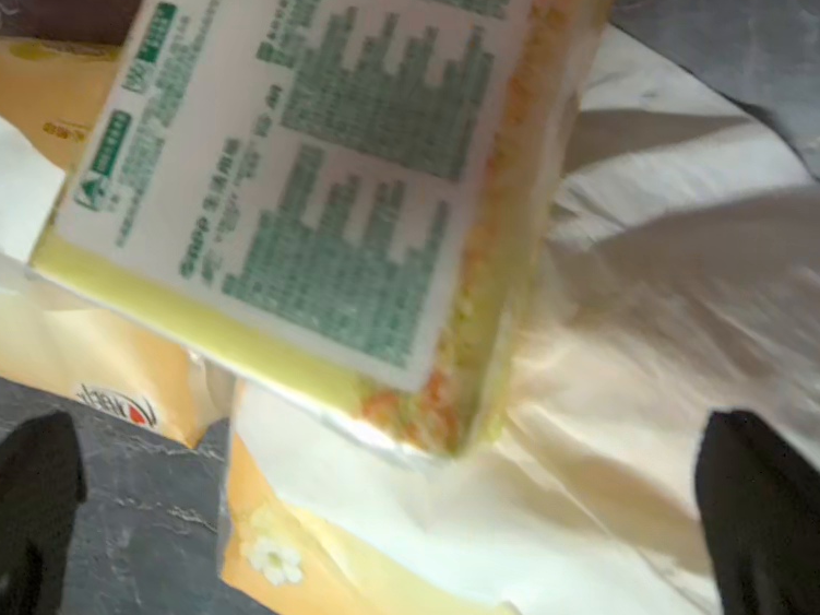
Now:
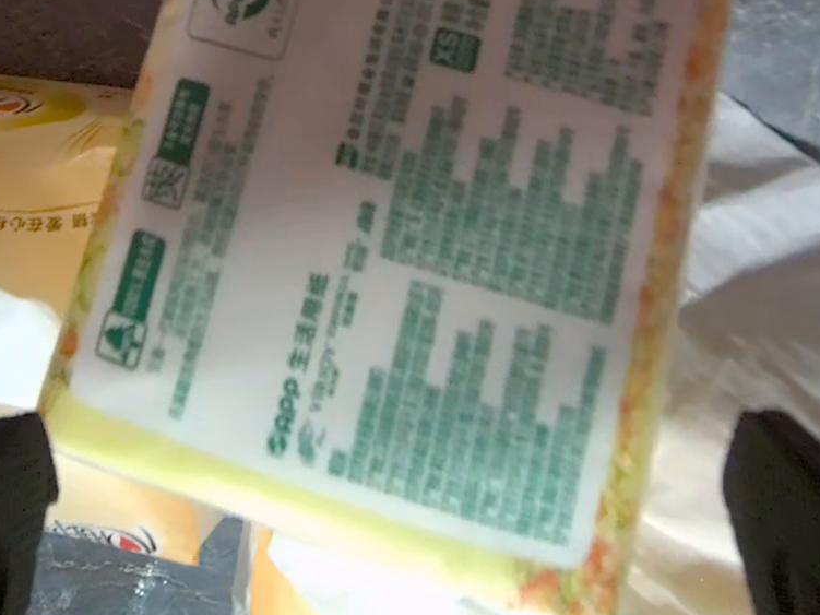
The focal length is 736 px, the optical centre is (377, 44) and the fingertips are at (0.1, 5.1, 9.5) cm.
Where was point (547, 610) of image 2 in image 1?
[385, 425]
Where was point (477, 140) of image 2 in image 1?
[362, 38]
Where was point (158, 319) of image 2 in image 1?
[119, 173]
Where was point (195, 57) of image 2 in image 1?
out of view
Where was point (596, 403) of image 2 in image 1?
[439, 249]
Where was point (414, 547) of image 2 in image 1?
[281, 358]
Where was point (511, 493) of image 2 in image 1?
[362, 317]
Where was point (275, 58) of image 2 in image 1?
out of view
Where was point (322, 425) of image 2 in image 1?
[221, 253]
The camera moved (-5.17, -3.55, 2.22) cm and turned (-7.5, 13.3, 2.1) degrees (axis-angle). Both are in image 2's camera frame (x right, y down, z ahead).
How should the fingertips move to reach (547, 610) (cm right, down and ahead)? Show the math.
Match in image 1: (385, 425)
Lens distortion: small
With the camera's turn undone = (385, 425) rotated by (7.5, -13.3, -2.1) degrees = (228, 319)
Shift in x = 228 − 547 = -319 px
Pixels from centre = 228 − 377 = -149 px
Depth = (focal length × move right − pixels from centre × move ahead) / shift = (736 × (-5.17) − (-149) × 2.22) / (-319) = (-3805.12 − (-330.78)) / (-319) = -3474.34 / (-319) = 10.9 cm
Right of the camera ≈ 2.5 cm
Down from the camera ≈ 7.8 cm
From the fingertips = (right, down, depth) − fingertips = (2.5, 7.8, 10.9) − (0.1, 5.1, 9.5) = (2.4, 2.7, 1.4) cm
Is that point where the fingertips would close? no
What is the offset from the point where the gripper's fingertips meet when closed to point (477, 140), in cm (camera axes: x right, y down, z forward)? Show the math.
Match in image 1: (362, 38)
Lens distortion: small
With the camera's turn undone = (362, 38) rotated by (7.5, -13.3, -2.1) degrees = (184, -57)
Shift in x = 184 − 477 = -293 px
Pixels from centre = 184 − 377 = -193 px
Depth = (focal length × move right − pixels from centre × move ahead) / shift = (736 × (-5.17) − (-193) × 2.22) / (-293) = (-3805.12 − (-428.46)) / (-293) = -3376.66 / (-293) = 11.5 cm
Right of the camera = (x − centre x) × depth / focal length = (477 − 377) × 11.5 / 736 = 1.6 cm
Down from the camera = (y − centre y) × depth / focal length = (140 − 44) × 11.5 / 736 = 1.5 cm
From the fingertips = (right, down, depth) − fingertips = (1.6, 1.5, 11.5) − (0.1, 5.1, 9.5) = (1.5, -3.6, 2.0) cm
Is that point where the fingertips would close? no
